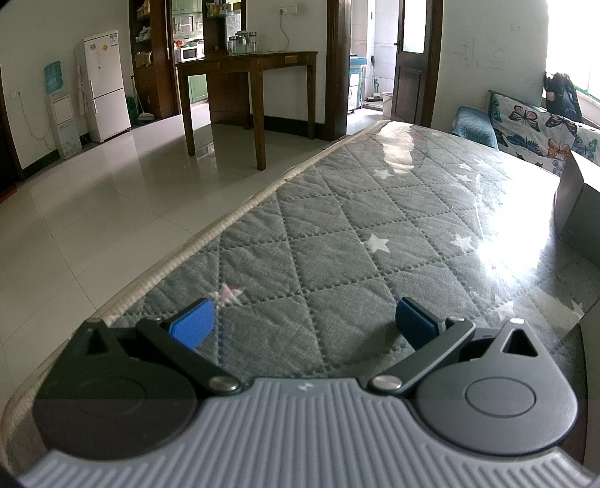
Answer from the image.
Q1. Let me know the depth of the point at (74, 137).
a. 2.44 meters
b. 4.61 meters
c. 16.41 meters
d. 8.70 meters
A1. a

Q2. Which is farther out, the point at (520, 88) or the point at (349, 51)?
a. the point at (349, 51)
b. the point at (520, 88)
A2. a

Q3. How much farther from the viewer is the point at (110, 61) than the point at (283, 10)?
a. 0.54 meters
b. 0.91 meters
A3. a

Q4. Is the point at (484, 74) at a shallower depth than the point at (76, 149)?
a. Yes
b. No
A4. a

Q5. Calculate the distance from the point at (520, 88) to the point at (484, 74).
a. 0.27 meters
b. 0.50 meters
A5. a

